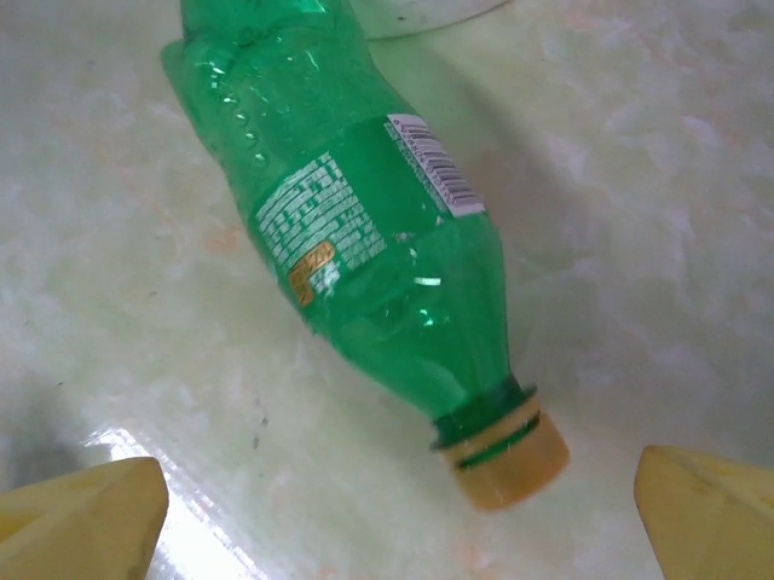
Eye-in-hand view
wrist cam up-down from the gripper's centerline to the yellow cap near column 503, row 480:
down by 1.4cm
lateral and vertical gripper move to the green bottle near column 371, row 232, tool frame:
left by 0.6cm / up by 4.0cm
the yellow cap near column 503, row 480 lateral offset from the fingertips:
right by 2.5cm
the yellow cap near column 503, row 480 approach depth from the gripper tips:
1.2cm
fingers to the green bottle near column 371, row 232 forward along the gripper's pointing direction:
3.2cm
